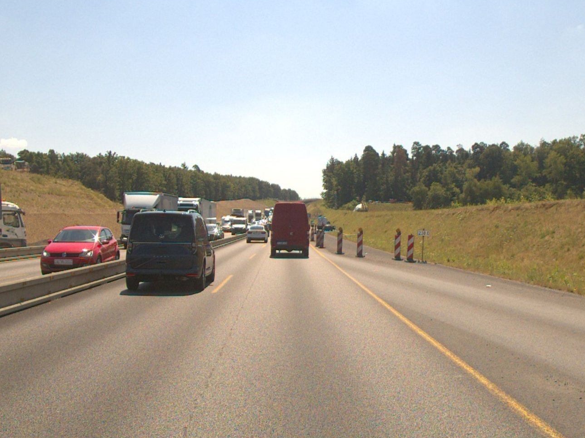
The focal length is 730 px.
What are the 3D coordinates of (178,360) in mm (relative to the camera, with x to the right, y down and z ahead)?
(-1324, 1568, 8529)

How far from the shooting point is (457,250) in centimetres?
4326

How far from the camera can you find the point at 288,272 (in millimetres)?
24208

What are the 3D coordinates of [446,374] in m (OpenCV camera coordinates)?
(1.63, 1.57, 7.71)

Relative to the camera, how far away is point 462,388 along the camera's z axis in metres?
7.02

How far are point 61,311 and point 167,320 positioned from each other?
2303mm

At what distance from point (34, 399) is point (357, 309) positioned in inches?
317

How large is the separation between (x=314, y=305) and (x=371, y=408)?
796 cm

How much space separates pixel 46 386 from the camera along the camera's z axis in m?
6.94

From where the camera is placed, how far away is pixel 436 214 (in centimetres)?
6411

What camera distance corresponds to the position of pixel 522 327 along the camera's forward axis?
37.5 feet

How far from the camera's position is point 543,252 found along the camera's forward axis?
30.5 metres

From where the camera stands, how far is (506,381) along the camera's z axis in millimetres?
7318

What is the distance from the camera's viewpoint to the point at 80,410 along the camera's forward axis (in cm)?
610

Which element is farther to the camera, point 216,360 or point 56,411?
point 216,360

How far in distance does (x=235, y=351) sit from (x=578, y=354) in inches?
167

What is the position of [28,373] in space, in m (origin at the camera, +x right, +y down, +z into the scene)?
(-2.72, 1.52, 7.58)

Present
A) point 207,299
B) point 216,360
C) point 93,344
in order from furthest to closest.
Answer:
point 207,299, point 93,344, point 216,360

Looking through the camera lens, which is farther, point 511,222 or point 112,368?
point 511,222

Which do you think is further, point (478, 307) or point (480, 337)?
point (478, 307)

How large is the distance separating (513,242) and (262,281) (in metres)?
19.7

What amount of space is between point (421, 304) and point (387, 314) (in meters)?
1.88

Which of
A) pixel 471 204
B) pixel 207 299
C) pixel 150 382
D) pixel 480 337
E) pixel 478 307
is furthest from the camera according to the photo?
pixel 471 204
